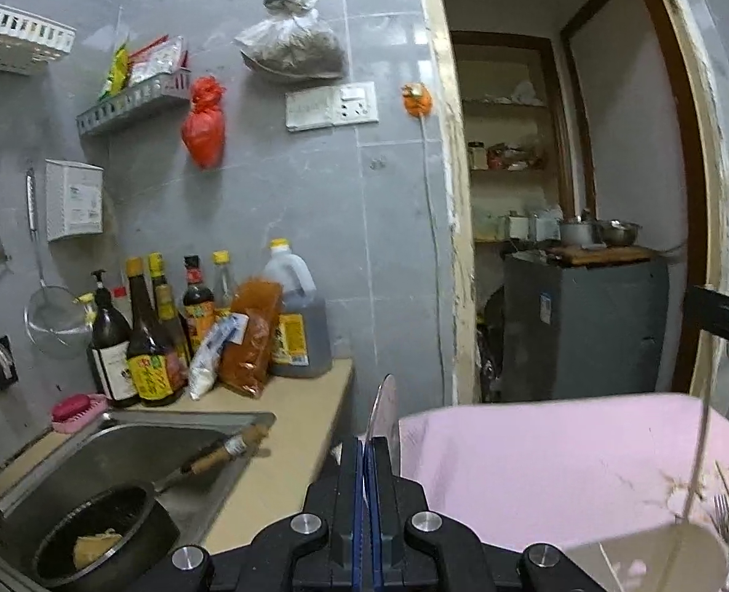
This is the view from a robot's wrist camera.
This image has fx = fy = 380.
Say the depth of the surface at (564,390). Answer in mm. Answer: Depth: 1113 mm.
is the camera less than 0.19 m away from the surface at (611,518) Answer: No
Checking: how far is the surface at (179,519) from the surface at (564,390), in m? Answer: Just about 1.167 m.
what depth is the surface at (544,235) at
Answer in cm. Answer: 180.9 cm.
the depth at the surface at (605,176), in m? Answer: 1.487 m from the camera.
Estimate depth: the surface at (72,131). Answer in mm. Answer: I'd estimate 589 mm.
